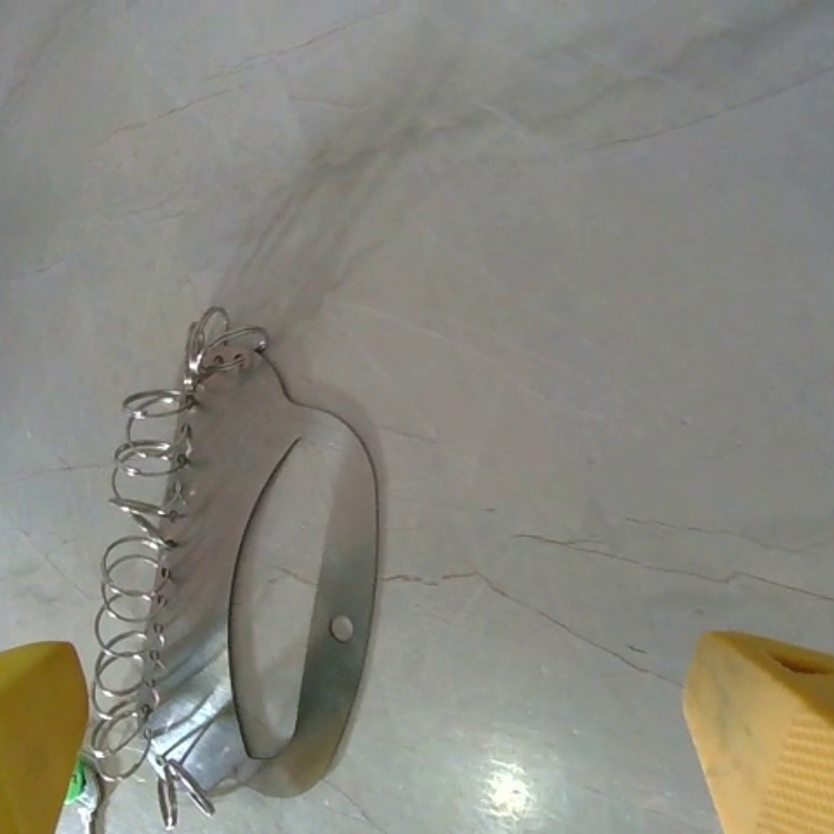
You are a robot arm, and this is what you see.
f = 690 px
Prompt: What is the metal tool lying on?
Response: A grey marble-look surface.

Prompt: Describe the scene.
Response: A flat metal tool with a cut-out handle and wire coils along one edge lies on a grey, veined, marble-look surface. Yellow gripper fingers show at the lower left and right edges. A small green and silver object is partly visible at the lower left.

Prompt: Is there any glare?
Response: Yes, a bright spot near the bottom.

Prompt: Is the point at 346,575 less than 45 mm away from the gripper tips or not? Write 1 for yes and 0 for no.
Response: 0

